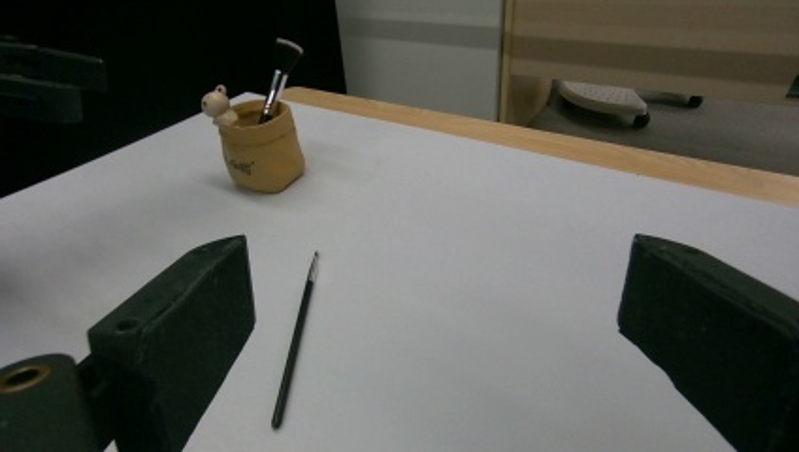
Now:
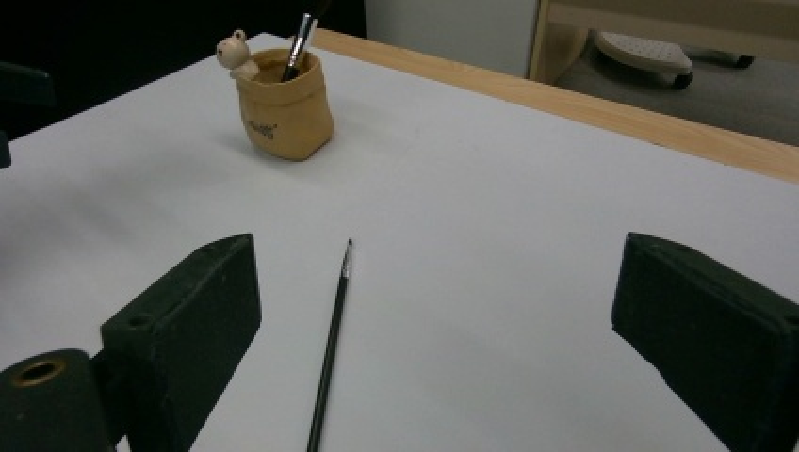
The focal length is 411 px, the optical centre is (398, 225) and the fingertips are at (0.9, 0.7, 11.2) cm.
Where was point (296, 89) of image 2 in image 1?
[269, 130]
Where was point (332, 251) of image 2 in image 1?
[300, 263]
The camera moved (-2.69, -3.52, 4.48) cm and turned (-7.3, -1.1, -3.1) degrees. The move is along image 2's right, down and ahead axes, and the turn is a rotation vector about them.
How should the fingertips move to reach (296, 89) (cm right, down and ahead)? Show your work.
In image 1: (269, 130)
Lens distortion: small
With the camera's turn undone = (269, 130) rotated by (7.3, 1.1, 3.1) degrees = (280, 67)
Parallax in y = 67 - 89 = -22 px
Pixels from centre = 67 - 225 = -158 px
Depth = (focal length · move down - pixels from centre · move ahead) / parallax = (411 · (-3.52) - (-158) · 4.48) / (-22) = (-1446.72 - (-707.84)) / (-22) = -738.88 / (-22) = 33.6 cm
Right of the camera = (x - centre x) · depth / focal length = (296 - 398) · 33.6 / 411 = -8.3 cm
Down from the camera = (y - centre y) · depth / focal length = (89 - 225) · 33.6 / 411 = -11.1 cm
Offset = (right, down, depth) - fingertips = (-8.3, -11.1, 33.6) - (0.9, 0.7, 11.2) = (-9.2, -11.8, 22.4) cm
Between the fingers? no
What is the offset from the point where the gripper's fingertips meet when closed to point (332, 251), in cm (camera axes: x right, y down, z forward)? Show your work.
In image 1: (300, 263)
Lens distortion: small
With the camera's turn undone = (300, 263) rotated by (7.3, 1.1, 3.1) degrees = (308, 205)
Parallax in y = 205 - 251 = -46 px
Pixels from centre = 205 - 225 = -20 px
Depth = (focal length · move down - pixels from centre · move ahead) / parallax = (411 · (-3.52) - (-20) · 4.48) / (-46) = (-1446.72 - (-89.6)) / (-46) = -1357.12 / (-46) = 29.5 cm
Right of the camera = (x - centre x) · depth / focal length = (332 - 398) · 29.5 / 411 = -4.7 cm
Down from the camera = (y - centre y) · depth / focal length = (251 - 225) · 29.5 / 411 = 1.9 cm
Offset = (right, down, depth) - fingertips = (-4.7, 1.9, 29.5) - (0.9, 0.7, 11.2) = (-5.6, 1.2, 18.3) cm
Between the fingers? no
